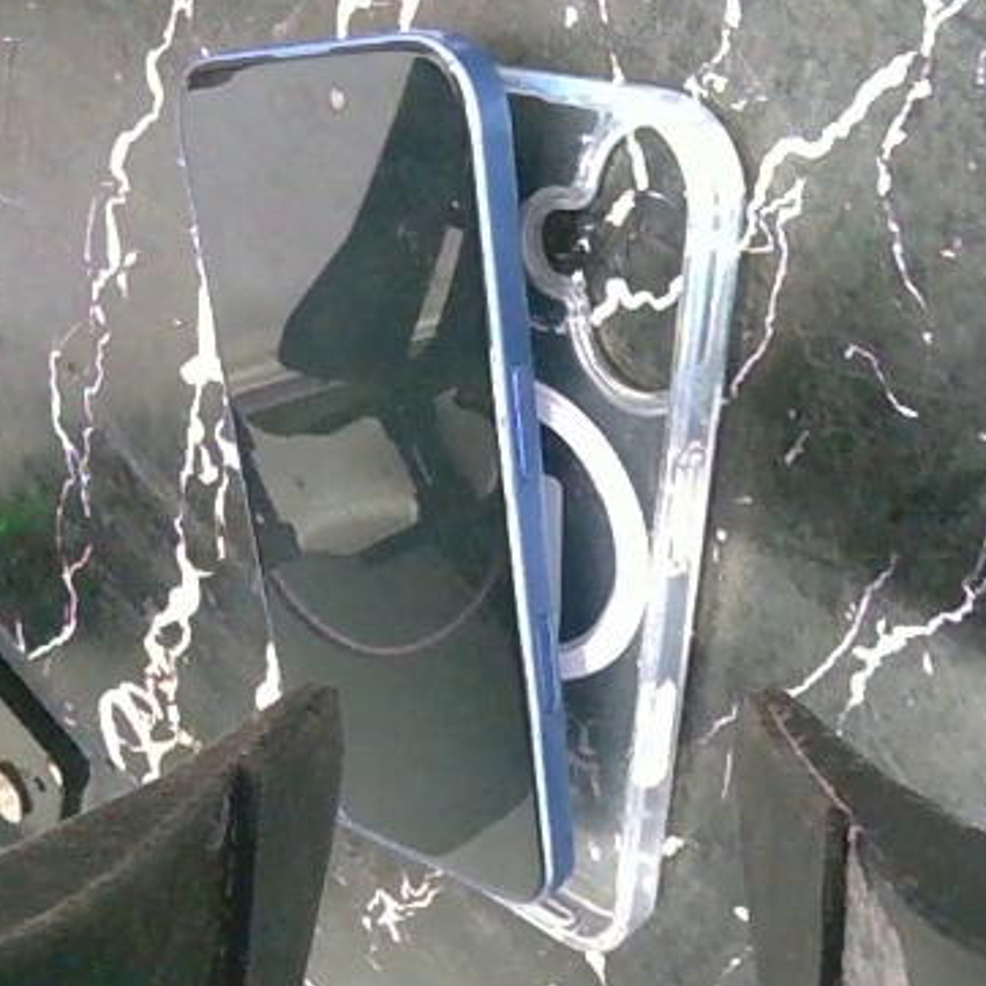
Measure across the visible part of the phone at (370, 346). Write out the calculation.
Physical size ≈ 14.4 cm
Edges: (336, 46), (429, 863)
Size in the image = sqrt((429 - 336)^2 + (863 - 46)^2) = 822 px
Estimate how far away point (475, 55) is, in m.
0.16
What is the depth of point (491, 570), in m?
0.19
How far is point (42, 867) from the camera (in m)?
0.09
